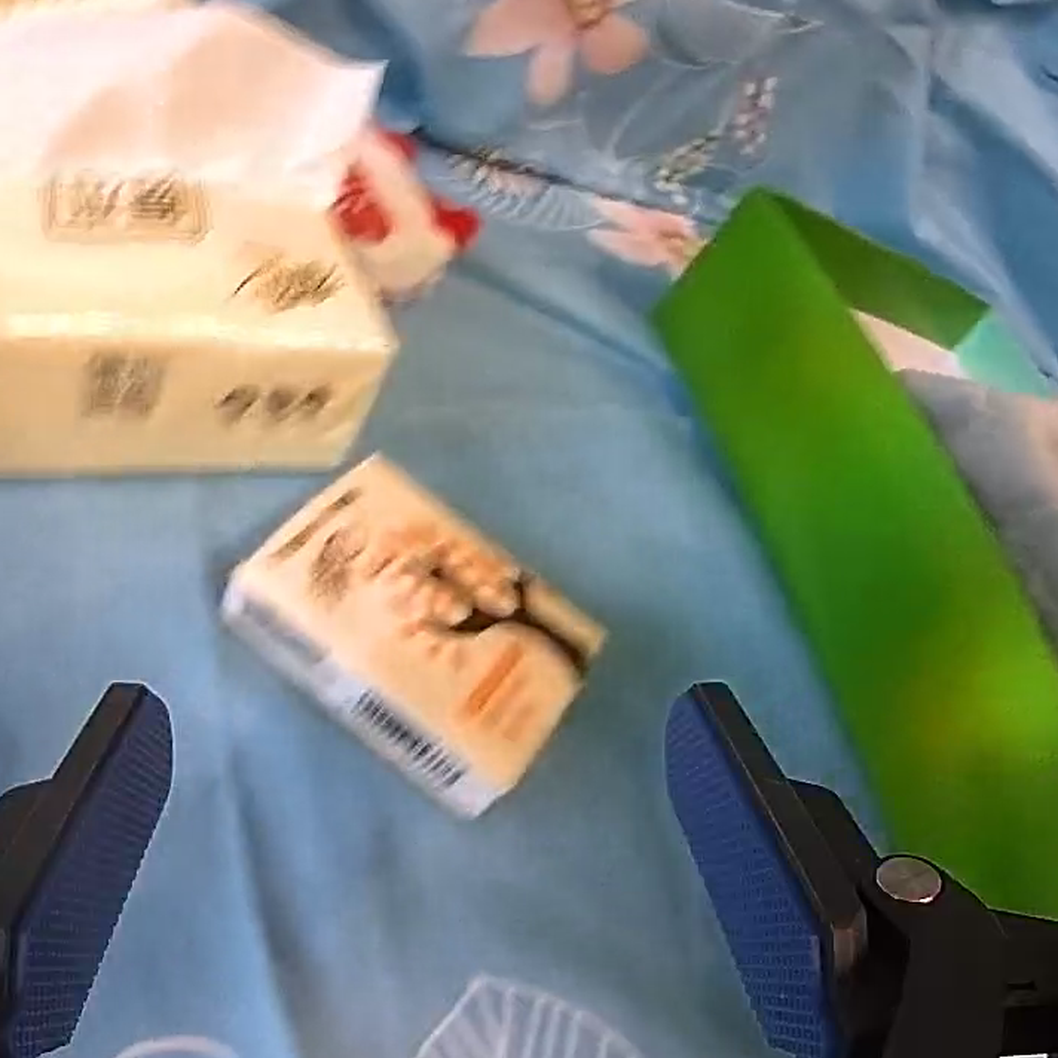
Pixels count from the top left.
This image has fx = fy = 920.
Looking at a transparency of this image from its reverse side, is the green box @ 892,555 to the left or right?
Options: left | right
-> left
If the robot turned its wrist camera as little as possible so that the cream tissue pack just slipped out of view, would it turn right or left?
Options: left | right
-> right
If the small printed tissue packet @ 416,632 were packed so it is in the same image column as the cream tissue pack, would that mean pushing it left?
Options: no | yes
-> yes
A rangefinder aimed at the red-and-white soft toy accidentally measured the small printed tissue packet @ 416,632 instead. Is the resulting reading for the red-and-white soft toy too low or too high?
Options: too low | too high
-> too low
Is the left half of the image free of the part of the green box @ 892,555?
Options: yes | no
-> yes
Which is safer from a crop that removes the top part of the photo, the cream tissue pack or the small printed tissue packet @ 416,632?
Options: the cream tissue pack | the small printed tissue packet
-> the small printed tissue packet
